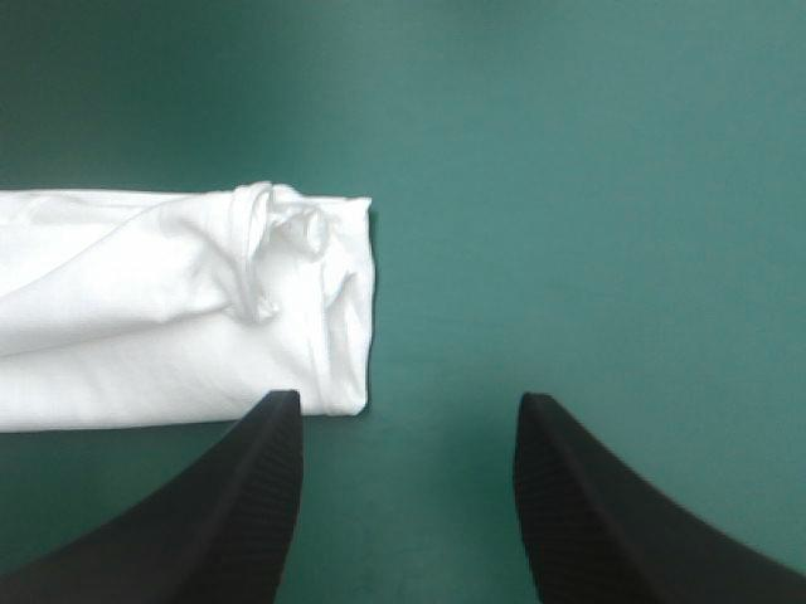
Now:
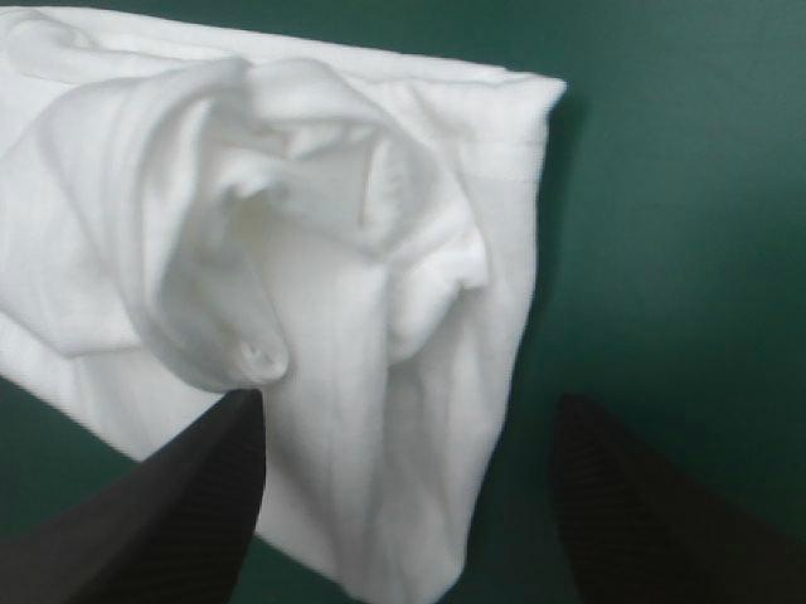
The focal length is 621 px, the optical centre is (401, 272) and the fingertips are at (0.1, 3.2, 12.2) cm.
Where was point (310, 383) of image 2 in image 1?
[292, 317]
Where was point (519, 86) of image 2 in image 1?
[353, 201]
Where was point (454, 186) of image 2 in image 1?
[335, 239]
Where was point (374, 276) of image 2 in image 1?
[315, 267]
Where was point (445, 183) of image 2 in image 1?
[332, 237]
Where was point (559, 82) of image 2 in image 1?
[369, 198]
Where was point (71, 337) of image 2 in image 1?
[175, 307]
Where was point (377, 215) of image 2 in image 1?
[313, 243]
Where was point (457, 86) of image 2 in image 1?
[329, 204]
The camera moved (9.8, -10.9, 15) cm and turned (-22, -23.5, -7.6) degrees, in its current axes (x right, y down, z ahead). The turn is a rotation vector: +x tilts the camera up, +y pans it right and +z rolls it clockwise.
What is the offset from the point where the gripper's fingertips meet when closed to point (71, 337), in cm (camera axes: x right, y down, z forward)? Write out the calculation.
Match in image 1: (175, 307)
Lens distortion: small
With the camera's turn undone = (175, 307) rotated by (22, 23.5, 7.6) degrees = (450, 50)
Disparity in x = 450 − 71 = 379 px
Pixels from centre = 450 − 401 = 49 px
Depth = (focal length × move right − pixels from centre × move ahead) / disparity = (621 × 9.8 − 49 × 15) / 379 = (6085.8 − 735) / 379 = 5350.8 / 379 = 14.1 cm
Right of the camera = (x − centre x) × depth / focal length = (71 − 401) × 14.1 / 621 = -7.5 cm
Down from the camera = (y − centre y) × depth / focal length = (337 − 272) × 14.1 / 621 = 1.5 cm
From the fingertips = (right, down, depth) − fingertips = (-7.5, 1.5, 14.1) − (0.1, 3.2, 12.2) = (-7.6, -1.7, 1.9) cm
Between the fingers? no
